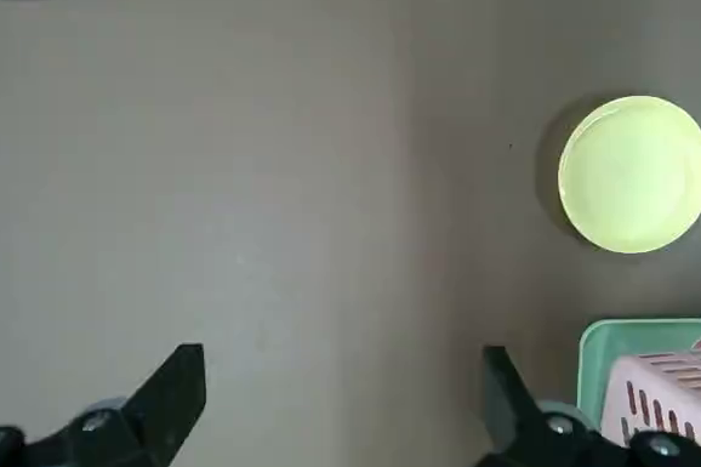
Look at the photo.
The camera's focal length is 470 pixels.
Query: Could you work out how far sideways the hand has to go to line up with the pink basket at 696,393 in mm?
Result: 288 right
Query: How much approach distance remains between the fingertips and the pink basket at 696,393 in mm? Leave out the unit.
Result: 238
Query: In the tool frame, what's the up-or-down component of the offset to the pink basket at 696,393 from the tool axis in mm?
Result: 148 down
